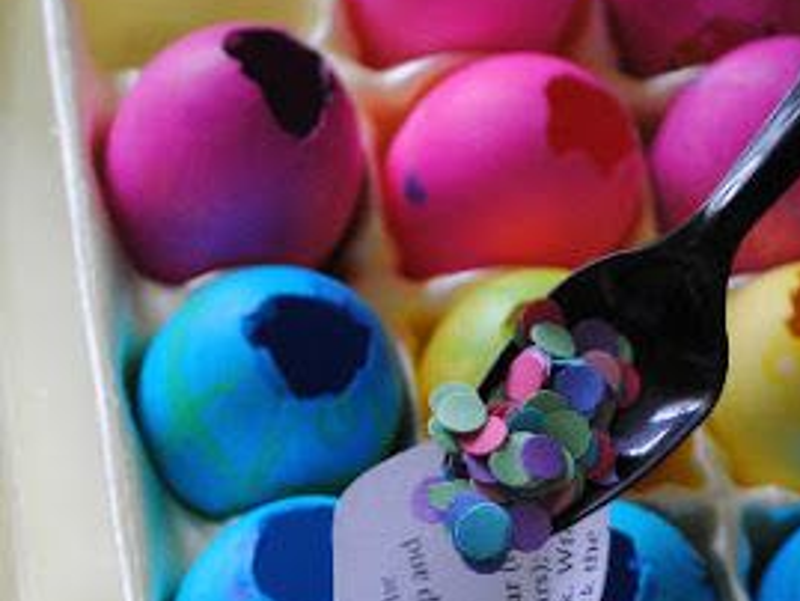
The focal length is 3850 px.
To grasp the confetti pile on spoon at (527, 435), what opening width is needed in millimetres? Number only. 28
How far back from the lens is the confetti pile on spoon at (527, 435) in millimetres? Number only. 569
